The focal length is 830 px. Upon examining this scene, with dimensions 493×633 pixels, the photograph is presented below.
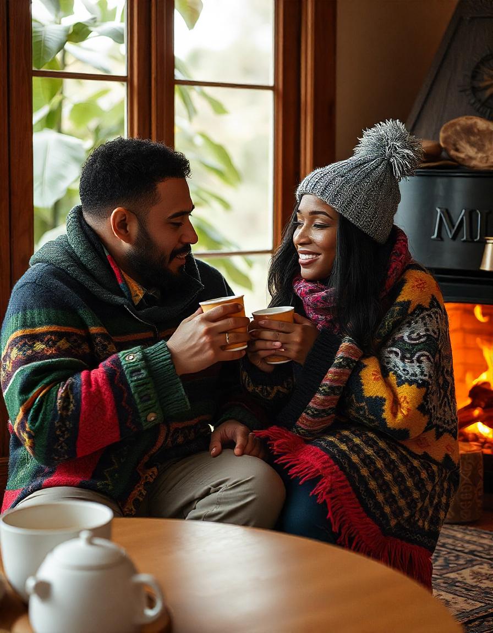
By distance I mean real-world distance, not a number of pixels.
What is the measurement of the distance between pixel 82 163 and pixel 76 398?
1417 mm

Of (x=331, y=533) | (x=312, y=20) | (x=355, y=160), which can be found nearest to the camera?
(x=331, y=533)

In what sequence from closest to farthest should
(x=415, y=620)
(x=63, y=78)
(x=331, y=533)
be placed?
(x=415, y=620)
(x=331, y=533)
(x=63, y=78)

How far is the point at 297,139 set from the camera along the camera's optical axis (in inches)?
133

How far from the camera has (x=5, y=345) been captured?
174 cm

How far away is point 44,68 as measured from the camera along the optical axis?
2.74 meters

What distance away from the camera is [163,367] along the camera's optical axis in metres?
1.66

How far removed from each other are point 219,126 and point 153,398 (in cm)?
179

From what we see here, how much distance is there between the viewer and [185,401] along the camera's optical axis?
167cm

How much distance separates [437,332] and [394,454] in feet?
0.98

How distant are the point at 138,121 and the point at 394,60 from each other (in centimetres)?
131

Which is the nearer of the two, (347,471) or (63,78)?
(347,471)

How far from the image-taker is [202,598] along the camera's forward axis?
1.00 m

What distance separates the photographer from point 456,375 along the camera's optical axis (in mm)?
3338

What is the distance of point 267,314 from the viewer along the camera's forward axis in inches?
72.3

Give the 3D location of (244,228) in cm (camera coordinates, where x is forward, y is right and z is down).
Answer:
(330, -1, -35)

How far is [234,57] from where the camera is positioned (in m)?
3.20

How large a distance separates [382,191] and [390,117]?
171 cm

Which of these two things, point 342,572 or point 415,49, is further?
point 415,49

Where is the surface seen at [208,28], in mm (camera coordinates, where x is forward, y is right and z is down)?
(3100, -144, -1084)

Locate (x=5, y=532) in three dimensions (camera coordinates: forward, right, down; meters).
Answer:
(0.95, -0.28, 0.25)

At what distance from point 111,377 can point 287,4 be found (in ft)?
7.14

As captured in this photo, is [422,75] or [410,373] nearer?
[410,373]
